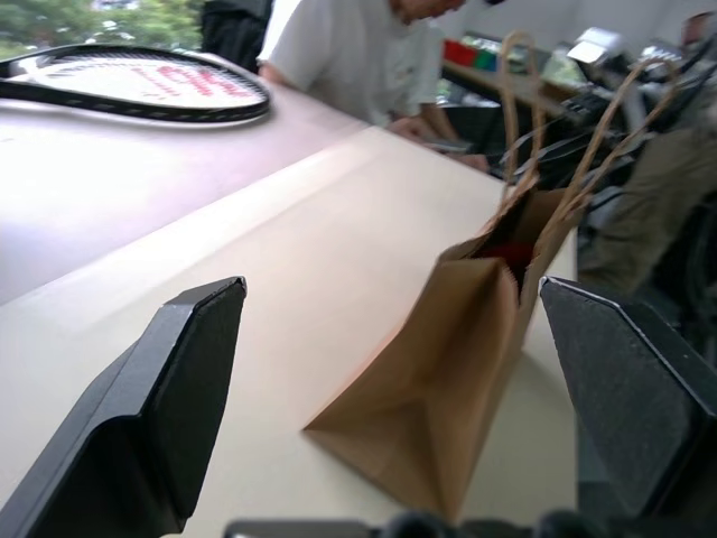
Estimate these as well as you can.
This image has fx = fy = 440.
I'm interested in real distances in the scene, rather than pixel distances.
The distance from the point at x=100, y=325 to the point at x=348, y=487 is 198 millimeters.
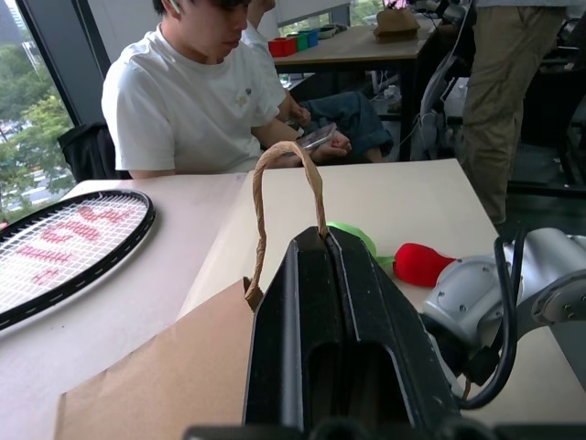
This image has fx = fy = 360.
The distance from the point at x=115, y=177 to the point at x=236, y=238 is 535 millimeters.
